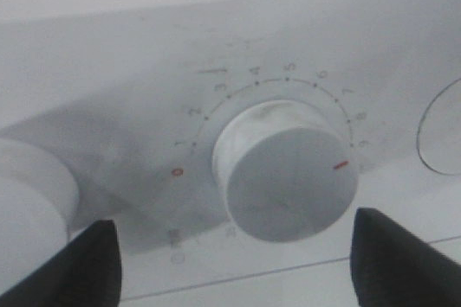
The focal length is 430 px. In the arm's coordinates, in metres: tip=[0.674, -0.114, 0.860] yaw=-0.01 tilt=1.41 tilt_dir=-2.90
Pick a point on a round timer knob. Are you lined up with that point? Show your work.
Round timer knob: pixel (286, 170)
Where the gripper would land, going straight down: (259, 240)
Gap right in the picture ≈ -0.002 m
Gap up in the picture ≈ 0.023 m
Picture right, in the arm's axes = (cos(yaw), sin(yaw)) = (cos(-0.01), sin(-0.01)) = (1.000, -0.010)
Picture up, in the arm's axes = (-sin(yaw), cos(yaw)) = (0.010, 1.000)
Move = gap right * picture right + gap up * picture up = -0.002 * (1.000, -0.010) + 0.023 * (0.010, 1.000) = (-0.002, 0.023) m
Goal = tip + move = (0.674, -0.114) + (-0.002, 0.023) = (0.672, -0.091) m
Length of the move = sqrt((-0.002)^2 + 0.023^2) = 0.023 m
Lined up (within 0.02 m)? 0.023 >= 0.02, so no
